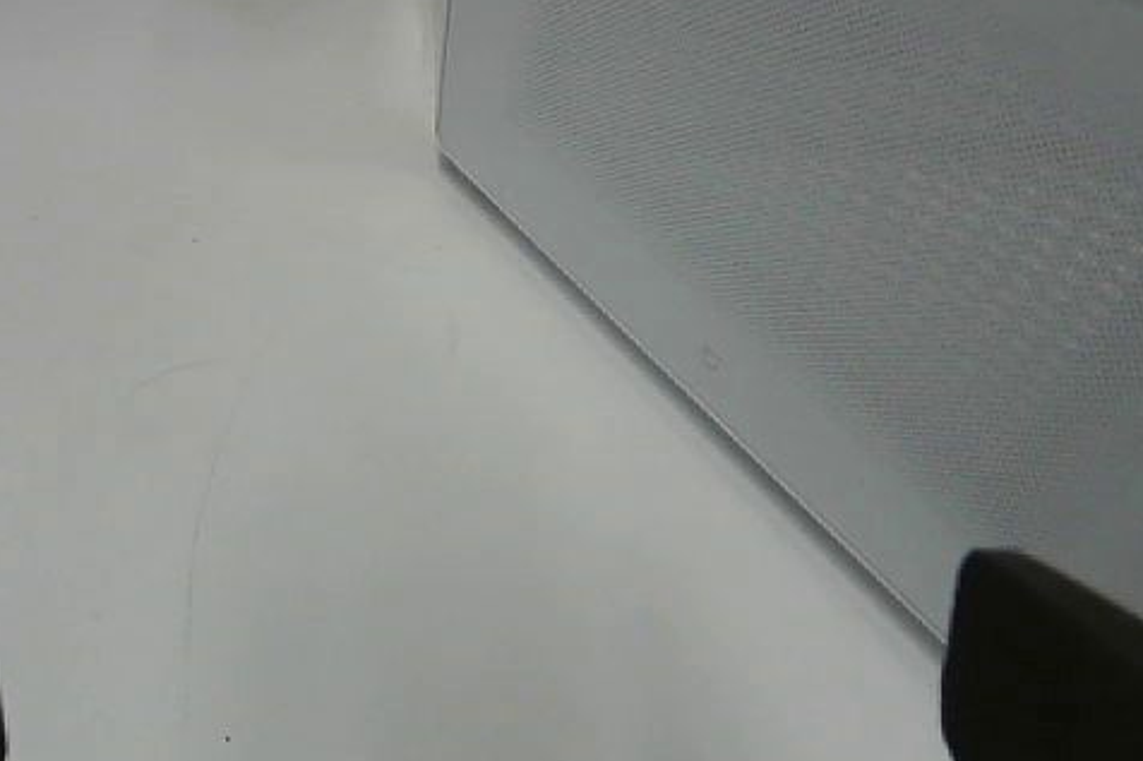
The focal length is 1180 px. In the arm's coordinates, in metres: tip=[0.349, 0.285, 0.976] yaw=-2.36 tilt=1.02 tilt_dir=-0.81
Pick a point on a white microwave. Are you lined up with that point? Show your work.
White microwave: pixel (877, 135)
Where the gripper would land if it went straight down: below the image
Gap right in the image ≈ 0.117 m
Gap up in the image ≈ 0.209 m
Image right, in the arm's axes = (cos(yaw), sin(yaw)) = (cos(-2.36), sin(-2.36)) = (-0.710, -0.704)
Image up, in the arm's axes = (-sin(yaw), cos(yaw)) = (0.704, -0.710)
Move = gap right · image right + gap up · image up = 0.117 · (-0.710, -0.704) + 0.209 · (0.704, -0.710) = (0.064, -0.231) m
Goal = tip + move = (0.349, 0.285) + (0.064, -0.231) = (0.413, 0.054) m
Length of the move = √(0.064² + (-0.231)²) = 0.240 m
Lined up (within 0.02 m)? 0.240 ≥ 0.02, so no
